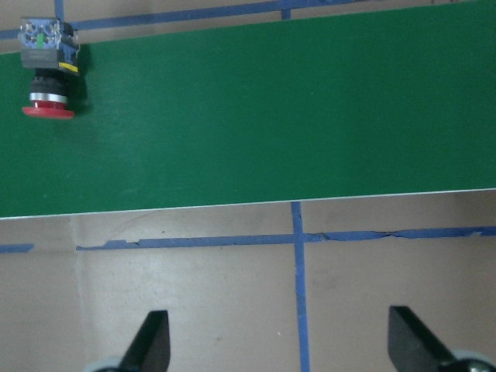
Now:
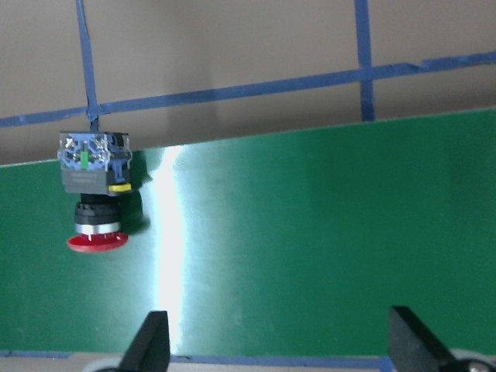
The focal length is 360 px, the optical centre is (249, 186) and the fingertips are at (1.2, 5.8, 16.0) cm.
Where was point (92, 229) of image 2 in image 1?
[43, 96]
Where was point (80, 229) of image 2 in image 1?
[33, 97]
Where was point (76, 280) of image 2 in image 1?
[28, 148]
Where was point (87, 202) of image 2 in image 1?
[40, 75]
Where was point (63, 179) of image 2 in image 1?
[22, 56]
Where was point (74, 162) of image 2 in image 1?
[31, 42]
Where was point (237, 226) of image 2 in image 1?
[162, 105]
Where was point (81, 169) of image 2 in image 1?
[37, 48]
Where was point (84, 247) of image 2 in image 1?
[35, 112]
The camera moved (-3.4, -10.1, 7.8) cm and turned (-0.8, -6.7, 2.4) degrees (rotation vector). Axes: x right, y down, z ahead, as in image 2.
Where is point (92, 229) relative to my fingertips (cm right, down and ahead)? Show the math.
In image 1: (43, 96)
Lens distortion: small
With the camera's turn undone = (43, 96) rotated by (0.8, 6.7, -2.4) degrees = (92, 103)
Disparity in y = 103 - 229 = -126 px
Pixels from centre = 103 - 186 = -83 px
Depth = (focal length · move down - pixels from centre · move ahead) / disparity = (360 · (-10.1) - (-83) · 7.8) / (-126) = (-3636 - (-647.4)) / (-126) = -2988.6 / (-126) = 23.7 cm
Right of the camera = (x - centre x) · depth / focal length = (92 - 249) · 23.7 / 360 = -10.3 cm
Down from the camera = (y - centre y) · depth / focal length = (229 - 186) · 23.7 / 360 = 2.8 cm
Offset = (right, down, depth) - fingertips = (-10.3, 2.8, 23.7) - (1.2, 5.8, 16.0) = (-11.5, -3.0, 7.7) cm
Would closing now pinch that exact spot? no
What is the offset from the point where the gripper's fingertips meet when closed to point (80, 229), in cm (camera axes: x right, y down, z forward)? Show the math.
In image 1: (33, 97)
Lens distortion: small
With the camera's turn undone = (33, 97) rotated by (0.8, 6.7, -2.4) degrees = (83, 105)
Disparity in y = 105 - 229 = -124 px
Pixels from centre = 105 - 186 = -81 px
Depth = (focal length · move down - pixels from centre · move ahead) / disparity = (360 · (-10.1) - (-81) · 7.8) / (-124) = (-3636 - (-631.8)) / (-124) = -3004.2 / (-124) = 24.2 cm
Right of the camera = (x - centre x) · depth / focal length = (80 - 249) · 24.2 / 360 = -11.4 cm
Down from the camera = (y - centre y) · depth / focal length = (229 - 186) · 24.2 / 360 = 2.9 cm
Offset = (right, down, depth) - fingertips = (-11.4, 2.9, 24.2) - (1.2, 5.8, 16.0) = (-12.6, -2.9, 8.2) cm
Would closing now pinch that exact spot? no
